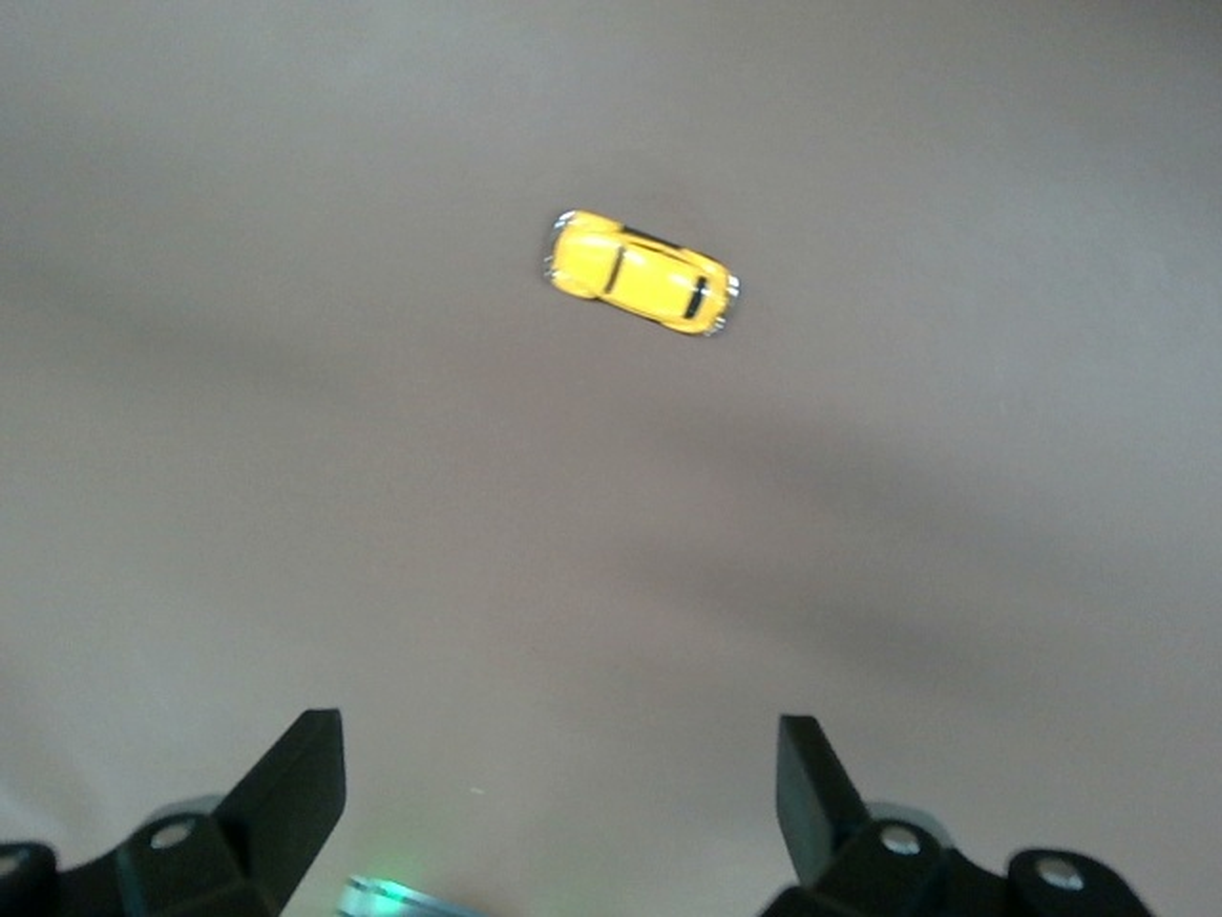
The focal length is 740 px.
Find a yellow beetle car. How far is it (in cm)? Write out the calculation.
Pixel: (600, 258)
Edges: (550, 242), (732, 306)
Apparent span = sqrt((732 - 550)^2 + (306 - 242)^2) = 193 px
Real span: about 11.3 cm
Depth = focal length * real span / apparent span = 740 * 11.3 / 193 = 43.3 cm
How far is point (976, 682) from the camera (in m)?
0.527
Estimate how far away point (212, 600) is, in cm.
52.5
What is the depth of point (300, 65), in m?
0.416
